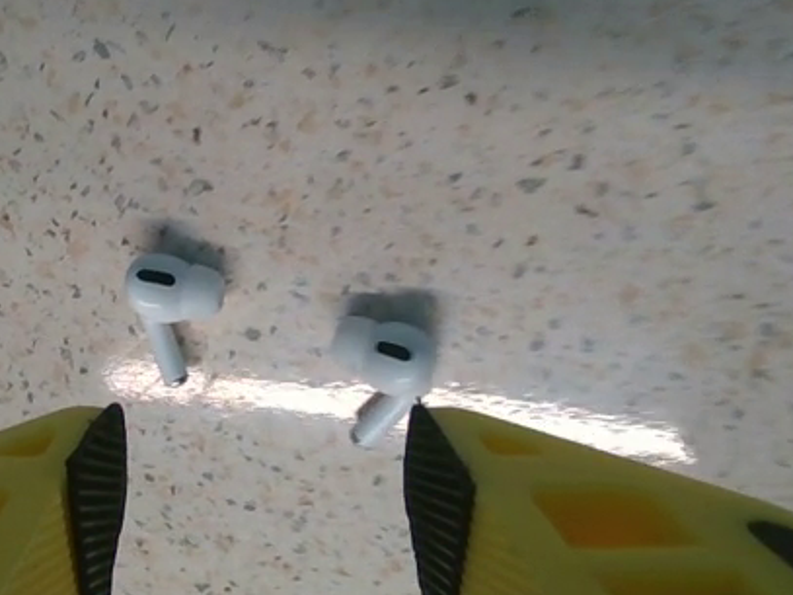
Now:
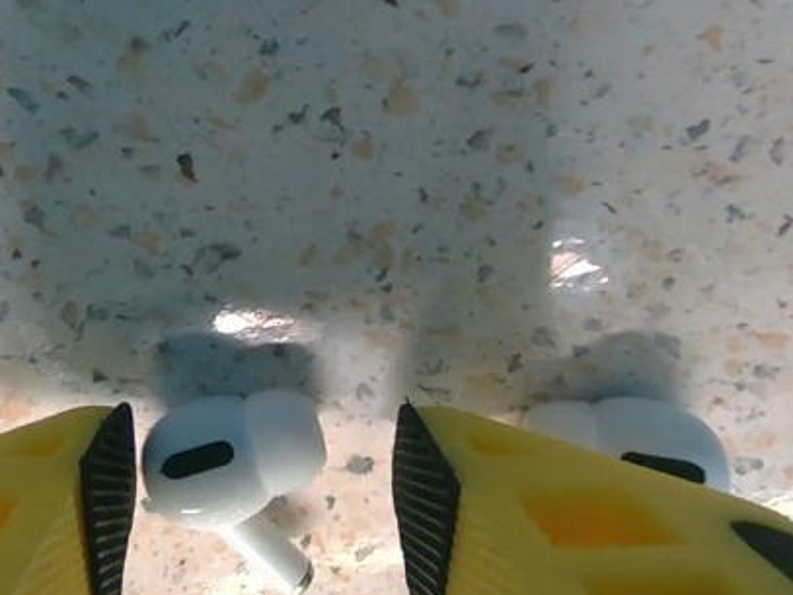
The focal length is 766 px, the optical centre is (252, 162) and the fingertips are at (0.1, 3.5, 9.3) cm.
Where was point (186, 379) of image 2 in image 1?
[168, 253]
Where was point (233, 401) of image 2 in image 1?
[185, 263]
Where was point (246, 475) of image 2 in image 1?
[175, 298]
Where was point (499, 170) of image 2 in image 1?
[351, 174]
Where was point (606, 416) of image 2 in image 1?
[384, 330]
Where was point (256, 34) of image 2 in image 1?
[243, 75]
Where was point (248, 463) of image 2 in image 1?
[181, 293]
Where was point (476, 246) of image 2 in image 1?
[333, 214]
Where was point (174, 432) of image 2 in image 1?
[150, 261]
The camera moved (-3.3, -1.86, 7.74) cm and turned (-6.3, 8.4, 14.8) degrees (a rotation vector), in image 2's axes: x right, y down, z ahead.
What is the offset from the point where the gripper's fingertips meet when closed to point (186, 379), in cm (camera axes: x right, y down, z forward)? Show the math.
In image 1: (168, 253)
Lens distortion: small
Without the rotation = (168, 253) rotated by (6.3, -8.4, -14.8) degrees = (70, 204)
Parallax in y = 204 - 379 = -175 px
Pixels from centre = 204 - 162 = 42 px
Depth = (focal length * move down - pixels from centre * move ahead) / parallax = (766 * (-1.86) - 42 * 7.74) / (-175) = (-1424.76 - 325.08) / (-175) = -1749.84 / (-175) = 10.0 cm
Right of the camera = (x - centre x) * depth / focal length = (186 - 252) * 10.0 / 766 = -0.9 cm
Down from the camera = (y - centre y) * depth / focal length = (379 - 162) * 10.0 / 766 = 2.8 cm
From the fingertips = (right, down, depth) - fingertips = (-0.9, 2.8, 10.0) - (0.1, 3.5, 9.3) = (-1.0, -0.7, 0.7) cm
Between the fingers? maybe
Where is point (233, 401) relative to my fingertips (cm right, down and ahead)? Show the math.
In image 1: (185, 263)
Lens distortion: small
Without the rotation = (185, 263) rotated by (6.3, -8.4, -14.8) degrees = (90, 209)
Parallax in y = 209 - 401 = -192 px
Pixels from centre = 209 - 162 = 47 px
Depth = (focal length * move down - pixels from centre * move ahead) / parallax = (766 * (-1.86) - 47 * 7.74) / (-192) = (-1424.76 - 363.78) / (-192) = -1788.54 / (-192) = 9.3 cm
Right of the camera = (x - centre x) * depth / focal length = (233 - 252) * 9.3 / 766 = -0.2 cm
Down from the camera = (y - centre y) * depth / focal length = (401 - 162) * 9.3 / 766 = 2.9 cm
From the fingertips = (right, down, depth) - fingertips = (-0.2, 2.9, 9.3) - (0.1, 3.5, 9.3) = (-0.3, -0.6, 0.0) cm
Between the fingers? yes
